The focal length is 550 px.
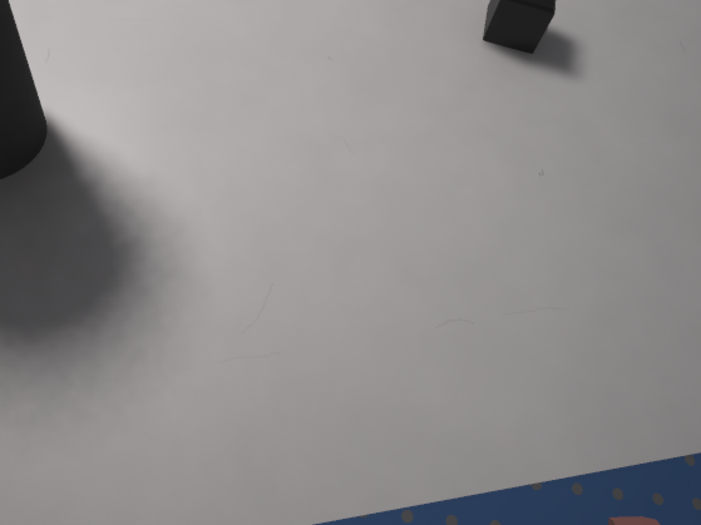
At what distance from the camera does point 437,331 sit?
9.37 inches

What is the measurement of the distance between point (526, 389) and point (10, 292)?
0.214 m

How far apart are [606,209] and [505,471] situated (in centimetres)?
14.5

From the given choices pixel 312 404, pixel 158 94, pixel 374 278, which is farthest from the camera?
pixel 158 94

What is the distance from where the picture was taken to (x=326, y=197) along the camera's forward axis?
0.261 meters

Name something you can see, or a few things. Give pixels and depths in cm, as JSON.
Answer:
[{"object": "cube", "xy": [521, 9], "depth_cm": 30.2}]

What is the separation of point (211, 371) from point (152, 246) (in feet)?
0.204

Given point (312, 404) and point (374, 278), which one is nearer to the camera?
point (312, 404)

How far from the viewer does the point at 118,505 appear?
192 millimetres

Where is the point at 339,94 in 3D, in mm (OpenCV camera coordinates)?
(-6, -89, 291)

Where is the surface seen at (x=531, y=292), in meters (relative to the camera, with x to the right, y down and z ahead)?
(0.083, 0.014, 0.253)

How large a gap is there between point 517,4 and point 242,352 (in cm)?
23.5

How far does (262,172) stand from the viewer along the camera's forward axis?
26.2 cm

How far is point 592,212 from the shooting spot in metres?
0.279

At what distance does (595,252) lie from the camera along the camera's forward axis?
268 mm

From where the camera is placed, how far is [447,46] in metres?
0.319

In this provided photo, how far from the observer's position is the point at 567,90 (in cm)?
31.6
